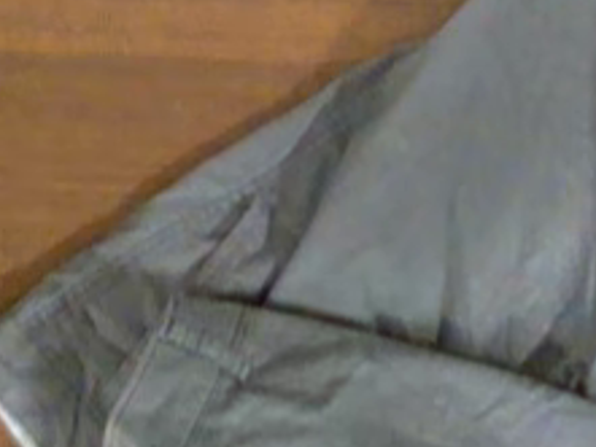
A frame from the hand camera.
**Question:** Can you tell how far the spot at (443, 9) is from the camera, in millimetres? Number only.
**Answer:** 539

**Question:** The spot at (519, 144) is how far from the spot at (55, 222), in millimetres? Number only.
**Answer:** 268

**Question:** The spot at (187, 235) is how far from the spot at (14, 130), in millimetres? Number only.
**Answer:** 114

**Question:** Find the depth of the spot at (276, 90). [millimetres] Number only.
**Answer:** 508

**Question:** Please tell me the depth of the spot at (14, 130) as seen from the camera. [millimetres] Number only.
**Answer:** 472

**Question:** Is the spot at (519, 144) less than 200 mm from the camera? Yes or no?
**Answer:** no

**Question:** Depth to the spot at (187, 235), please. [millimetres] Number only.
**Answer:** 464

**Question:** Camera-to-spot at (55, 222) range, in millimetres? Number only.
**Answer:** 465

